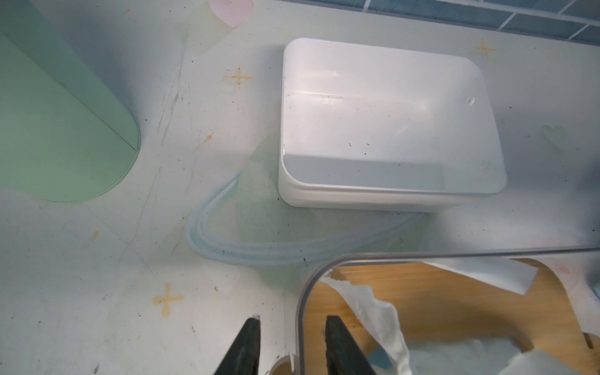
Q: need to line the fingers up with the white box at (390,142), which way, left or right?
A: Right
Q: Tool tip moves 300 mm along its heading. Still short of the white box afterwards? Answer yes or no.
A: No
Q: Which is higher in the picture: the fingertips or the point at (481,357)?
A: The fingertips
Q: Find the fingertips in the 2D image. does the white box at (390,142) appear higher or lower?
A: Higher
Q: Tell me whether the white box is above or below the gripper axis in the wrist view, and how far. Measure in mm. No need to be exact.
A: 37 mm up
